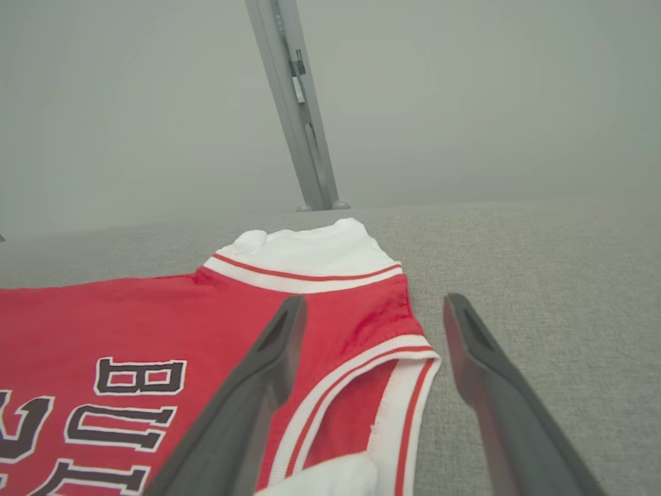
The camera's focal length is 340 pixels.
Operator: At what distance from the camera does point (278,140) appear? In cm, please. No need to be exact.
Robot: 65 centimeters
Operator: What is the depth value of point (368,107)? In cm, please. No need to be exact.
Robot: 58 centimeters
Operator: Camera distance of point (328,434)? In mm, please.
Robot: 159 millimeters
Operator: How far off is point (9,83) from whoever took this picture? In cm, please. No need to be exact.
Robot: 72 centimeters
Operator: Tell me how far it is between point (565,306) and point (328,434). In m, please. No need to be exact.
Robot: 0.16 meters
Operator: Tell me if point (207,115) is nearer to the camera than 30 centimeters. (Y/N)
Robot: N
